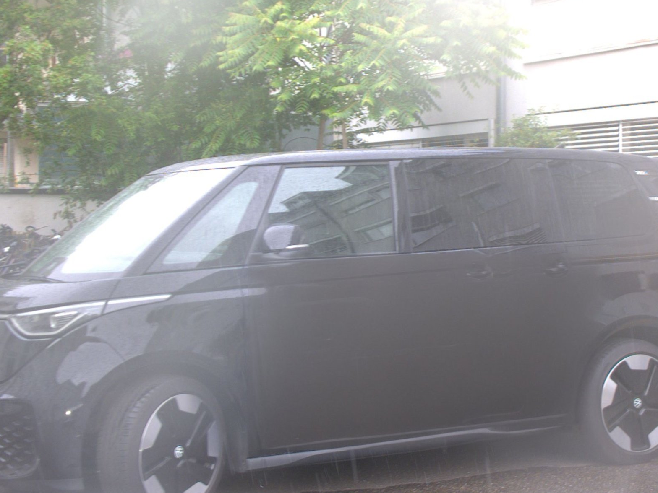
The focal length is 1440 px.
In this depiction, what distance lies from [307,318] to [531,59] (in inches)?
577

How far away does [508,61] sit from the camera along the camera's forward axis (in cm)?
1857

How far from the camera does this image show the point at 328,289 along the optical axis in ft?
24.6

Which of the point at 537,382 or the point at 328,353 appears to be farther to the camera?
the point at 537,382

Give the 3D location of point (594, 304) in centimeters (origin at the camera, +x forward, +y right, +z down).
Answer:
(825, 152, 33)

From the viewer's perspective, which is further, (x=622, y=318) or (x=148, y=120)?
(x=148, y=120)

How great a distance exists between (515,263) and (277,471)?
5.96 feet

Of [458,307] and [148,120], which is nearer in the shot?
[458,307]

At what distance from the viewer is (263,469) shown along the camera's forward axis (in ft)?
23.9

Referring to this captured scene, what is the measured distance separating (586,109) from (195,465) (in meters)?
14.2

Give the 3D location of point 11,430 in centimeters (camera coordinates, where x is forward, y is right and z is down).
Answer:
(708, -156, 90)

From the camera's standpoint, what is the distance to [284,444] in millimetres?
7379

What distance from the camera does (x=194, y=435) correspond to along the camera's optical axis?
23.8ft

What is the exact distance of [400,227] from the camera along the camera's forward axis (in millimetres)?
7749

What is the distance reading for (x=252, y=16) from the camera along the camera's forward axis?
19.0 meters

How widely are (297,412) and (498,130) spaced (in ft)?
50.6

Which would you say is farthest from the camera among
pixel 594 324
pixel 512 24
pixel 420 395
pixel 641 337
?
pixel 512 24

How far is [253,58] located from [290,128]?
3139 millimetres

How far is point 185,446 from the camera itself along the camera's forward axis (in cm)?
705

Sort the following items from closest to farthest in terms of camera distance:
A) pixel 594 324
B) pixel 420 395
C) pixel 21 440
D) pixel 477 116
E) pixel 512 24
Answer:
pixel 21 440 → pixel 420 395 → pixel 594 324 → pixel 512 24 → pixel 477 116

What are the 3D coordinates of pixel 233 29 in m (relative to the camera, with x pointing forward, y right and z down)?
(19.27, -1.28, -2.89)

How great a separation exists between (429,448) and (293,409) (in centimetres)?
87

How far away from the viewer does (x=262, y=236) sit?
294 inches
